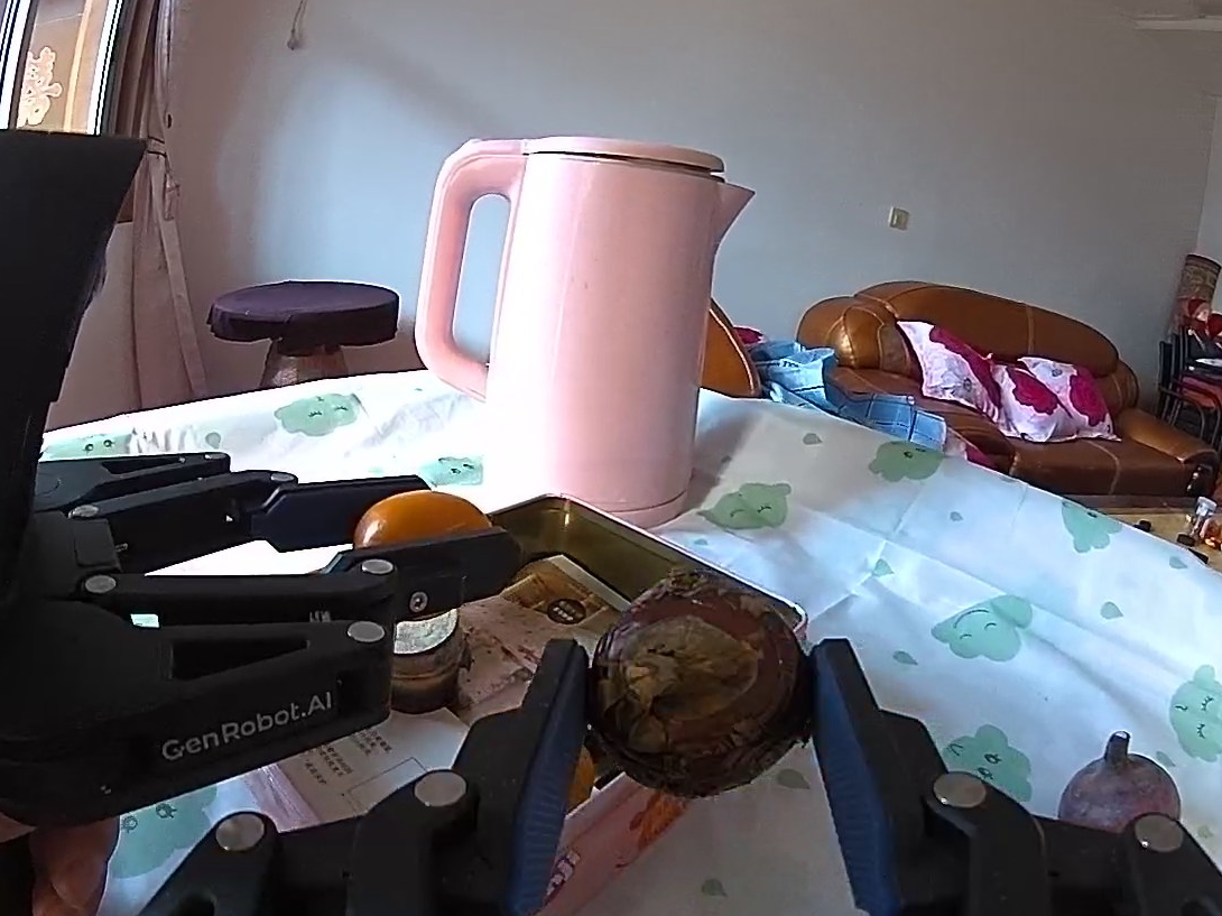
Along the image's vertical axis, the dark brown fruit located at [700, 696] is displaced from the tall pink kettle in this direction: down.
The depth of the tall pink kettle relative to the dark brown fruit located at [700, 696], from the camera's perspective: farther.
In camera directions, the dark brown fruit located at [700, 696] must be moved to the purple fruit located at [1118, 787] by 6.1 inches to the right, 3.1 inches down and 3.7 inches forward.
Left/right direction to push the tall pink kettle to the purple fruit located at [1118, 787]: right.
